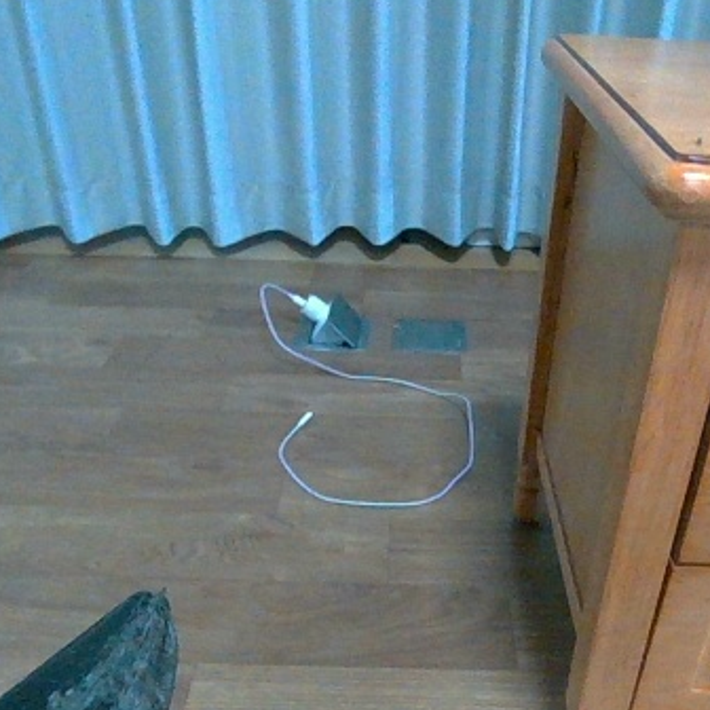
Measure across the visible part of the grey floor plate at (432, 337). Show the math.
Physical size ≈ 11.9 cm
Edge pixels: (393, 334), (465, 337)
Size in the image = √((465 − 393)² + (337 − 334)²) = 72 px
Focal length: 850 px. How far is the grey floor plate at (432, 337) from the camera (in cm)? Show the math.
Distance from the camera = focal length × physical size / size in the image = 850 × 11.9 / 72 = 140.5 cm
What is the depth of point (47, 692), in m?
0.078
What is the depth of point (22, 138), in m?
1.551
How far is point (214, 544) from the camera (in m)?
0.948
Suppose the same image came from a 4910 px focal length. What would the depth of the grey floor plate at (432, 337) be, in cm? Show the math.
Distance from the camera = focal length × physical size / size in the image = 4910 × 11.9 / 72 = 811.5 cm
